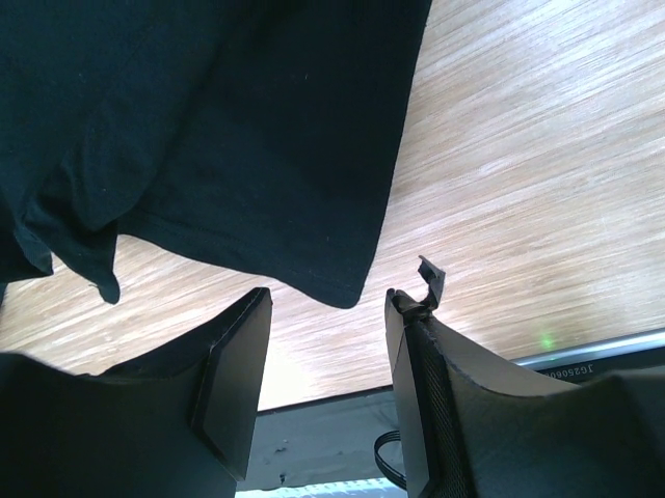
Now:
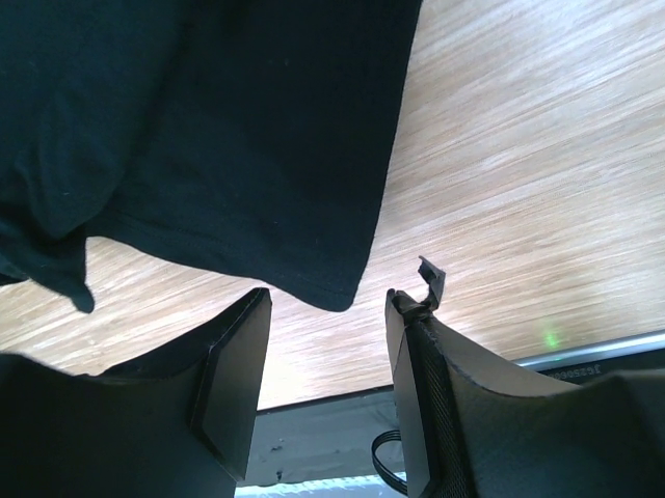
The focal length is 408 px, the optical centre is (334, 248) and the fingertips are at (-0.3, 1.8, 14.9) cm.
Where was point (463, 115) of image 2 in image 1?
[462, 126]
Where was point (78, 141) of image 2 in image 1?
[119, 143]
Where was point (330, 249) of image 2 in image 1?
[339, 248]
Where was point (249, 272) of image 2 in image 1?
[264, 269]
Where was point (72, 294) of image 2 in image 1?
[102, 283]
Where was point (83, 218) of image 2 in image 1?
[117, 213]
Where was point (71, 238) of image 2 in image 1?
[105, 230]
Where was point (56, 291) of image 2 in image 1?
[88, 280]
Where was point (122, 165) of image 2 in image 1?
[155, 165]
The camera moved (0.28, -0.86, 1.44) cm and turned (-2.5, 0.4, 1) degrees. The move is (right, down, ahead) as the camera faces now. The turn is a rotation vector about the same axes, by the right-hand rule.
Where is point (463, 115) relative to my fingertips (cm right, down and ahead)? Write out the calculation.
Same point in image 1: (462, 126)
Lens distortion: small
Without the rotation = (462, 126) rotated by (2.5, -0.4, -1) degrees = (458, 104)
Shift in y = 104 − 115 = -11 px
Pixels from centre = 104 − 248 = -144 px
Depth = (focal length × move down − pixels from centre × move ahead) ÷ shift = (408 × (-0.86) − (-144) × 1.44) ÷ (-11) = (-350.88 − (-207.36)) ÷ (-11) = -143.52 ÷ (-11) = 13.0 cm
Right of the camera = (x − centre x) × depth ÷ focal length = (463 − 334) × 13.0 ÷ 408 = 4.1 cm
Down from the camera = (y − centre y) × depth ÷ focal length = (115 − 248) × 13.0 ÷ 408 = -4.2 cm
From the fingertips = (right, down, depth) − fingertips = (4.1, -4.2, 13.0) − (-0.3, 1.8, 14.9) = (4.4, -6.0, -1.9) cm
Would closing now pinch that exact spot? no
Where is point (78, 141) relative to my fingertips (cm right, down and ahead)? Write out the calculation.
Same point in image 1: (119, 143)
Lens distortion: small
Without the rotation = (119, 143) rotated by (2.5, -0.4, -1) degrees = (111, 127)
Shift in x = 111 − 78 = 33 px
Pixels from centre = 111 − 334 = -223 px
Depth = (focal length × move right − pixels from centre × move ahead) ÷ shift = (408 × 0.28 − (-223) × 1.44) ÷ 33 = (114.24 − (-321.12)) ÷ 33 = 435.36 ÷ 33 = 13.2 cm
Right of the camera = (x − centre x) × depth ÷ focal length = (78 − 334) × 13.2 ÷ 408 = -8.3 cm
Down from the camera = (y − centre y) × depth ÷ focal length = (141 − 248) × 13.2 ÷ 408 = -3.5 cm
From the fingertips = (right, down, depth) − fingertips = (-8.3, -3.5, 13.2) − (-0.3, 1.8, 14.9) = (-8.0, -5.3, -1.7) cm
Would closing now pinch that exact spot? no
